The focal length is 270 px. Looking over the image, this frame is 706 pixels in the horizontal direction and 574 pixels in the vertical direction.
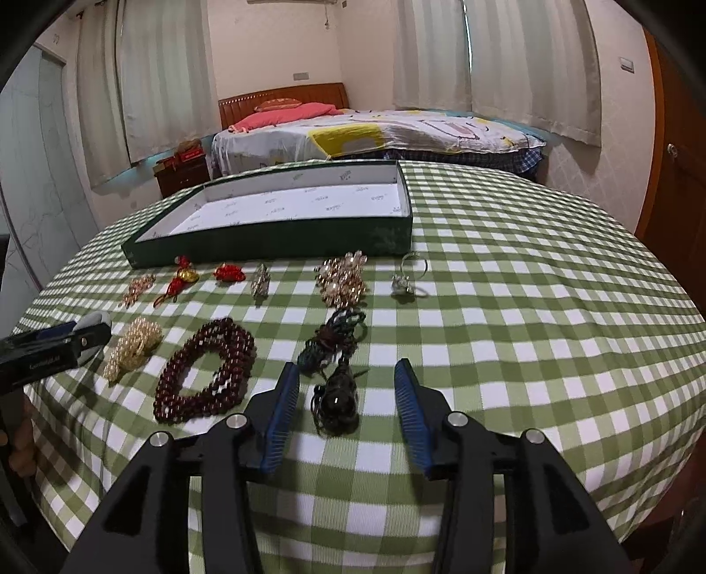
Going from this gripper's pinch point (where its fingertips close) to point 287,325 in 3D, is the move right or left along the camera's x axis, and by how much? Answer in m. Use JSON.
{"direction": "left", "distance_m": 0.036}

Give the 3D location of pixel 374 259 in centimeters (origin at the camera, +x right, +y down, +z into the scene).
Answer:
(2.4, -3.4, 21.2)

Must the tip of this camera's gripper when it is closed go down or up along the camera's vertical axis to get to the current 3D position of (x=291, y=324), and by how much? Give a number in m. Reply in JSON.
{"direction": "up", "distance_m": 0.023}

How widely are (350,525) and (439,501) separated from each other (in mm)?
36

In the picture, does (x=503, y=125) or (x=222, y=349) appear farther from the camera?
(x=503, y=125)

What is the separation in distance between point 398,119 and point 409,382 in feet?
3.648

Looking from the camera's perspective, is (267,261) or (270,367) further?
(267,261)

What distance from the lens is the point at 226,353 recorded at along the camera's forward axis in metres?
0.142

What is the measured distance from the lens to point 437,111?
59.89 inches

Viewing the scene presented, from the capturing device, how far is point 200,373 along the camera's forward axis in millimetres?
142

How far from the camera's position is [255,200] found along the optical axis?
36.3 cm

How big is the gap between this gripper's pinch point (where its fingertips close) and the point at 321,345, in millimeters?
24

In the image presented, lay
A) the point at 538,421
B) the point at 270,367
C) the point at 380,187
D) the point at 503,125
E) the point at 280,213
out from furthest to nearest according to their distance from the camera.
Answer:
the point at 503,125 → the point at 380,187 → the point at 280,213 → the point at 270,367 → the point at 538,421

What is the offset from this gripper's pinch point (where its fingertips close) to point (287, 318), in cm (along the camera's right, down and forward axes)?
(-3.7, -2.6, 4.2)

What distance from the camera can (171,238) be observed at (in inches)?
8.74

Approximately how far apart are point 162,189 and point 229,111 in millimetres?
949

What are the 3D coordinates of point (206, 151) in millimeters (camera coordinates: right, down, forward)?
(-1261, -1380, 1957)

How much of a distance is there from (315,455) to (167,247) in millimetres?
245

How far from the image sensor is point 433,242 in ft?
0.745

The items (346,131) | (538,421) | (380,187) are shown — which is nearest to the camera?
(538,421)

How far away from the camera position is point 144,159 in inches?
65.29

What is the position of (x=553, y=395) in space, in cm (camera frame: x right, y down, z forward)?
(11.0, 4.9, 10.4)

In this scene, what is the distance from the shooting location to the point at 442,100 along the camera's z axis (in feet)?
4.640

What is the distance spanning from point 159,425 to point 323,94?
3.086 m

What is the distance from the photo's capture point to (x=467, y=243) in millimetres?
223

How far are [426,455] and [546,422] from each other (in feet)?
0.267
